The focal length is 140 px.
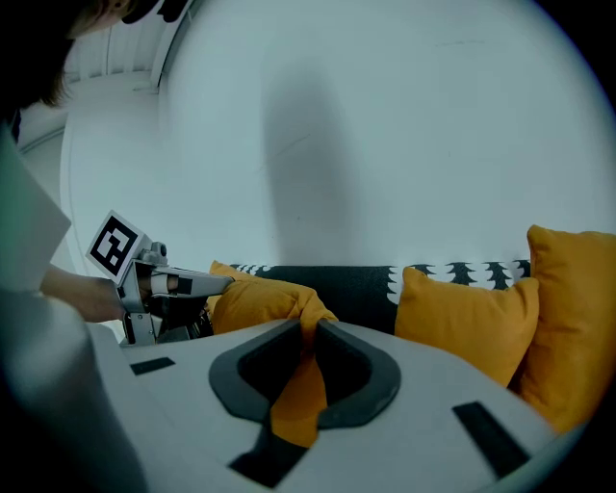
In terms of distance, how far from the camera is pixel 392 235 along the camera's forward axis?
0.237 m

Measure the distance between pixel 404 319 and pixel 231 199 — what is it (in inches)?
23.35

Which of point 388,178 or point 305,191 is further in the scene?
point 305,191

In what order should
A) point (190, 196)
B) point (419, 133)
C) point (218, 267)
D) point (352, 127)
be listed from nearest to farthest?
1. point (419, 133)
2. point (352, 127)
3. point (218, 267)
4. point (190, 196)

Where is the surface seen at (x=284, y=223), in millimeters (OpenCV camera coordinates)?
(-61, -62, 385)

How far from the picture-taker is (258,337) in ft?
0.244

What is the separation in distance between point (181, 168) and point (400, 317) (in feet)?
4.371

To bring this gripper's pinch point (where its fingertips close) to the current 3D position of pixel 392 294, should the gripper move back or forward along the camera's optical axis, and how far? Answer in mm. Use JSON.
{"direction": "forward", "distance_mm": 111}

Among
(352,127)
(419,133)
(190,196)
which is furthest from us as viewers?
(190,196)

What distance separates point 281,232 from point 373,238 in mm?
246

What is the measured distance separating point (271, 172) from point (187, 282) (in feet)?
1.027

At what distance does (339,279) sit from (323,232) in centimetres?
10.8

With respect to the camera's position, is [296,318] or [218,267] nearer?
[296,318]

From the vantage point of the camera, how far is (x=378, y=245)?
25.8cm

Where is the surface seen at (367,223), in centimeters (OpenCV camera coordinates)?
(11.2, -4.3, 25.7)

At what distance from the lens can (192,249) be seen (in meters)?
0.901

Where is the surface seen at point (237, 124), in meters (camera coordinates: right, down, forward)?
(-0.214, -0.376, 0.343)

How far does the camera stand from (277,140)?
29.5cm

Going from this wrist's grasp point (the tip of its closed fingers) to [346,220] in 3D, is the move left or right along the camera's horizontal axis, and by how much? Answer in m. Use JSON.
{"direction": "right", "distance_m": 0.086}

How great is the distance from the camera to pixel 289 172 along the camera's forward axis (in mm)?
314

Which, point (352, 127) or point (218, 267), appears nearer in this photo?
point (352, 127)

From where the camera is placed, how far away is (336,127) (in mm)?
218

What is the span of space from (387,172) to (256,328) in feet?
0.877

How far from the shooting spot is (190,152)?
23.48 inches

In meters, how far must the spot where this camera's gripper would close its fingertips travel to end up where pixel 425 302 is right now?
0.137

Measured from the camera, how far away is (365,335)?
75mm

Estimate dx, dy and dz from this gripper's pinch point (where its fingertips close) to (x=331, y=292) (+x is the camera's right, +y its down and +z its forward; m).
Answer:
(0.057, 0.040, 0.182)
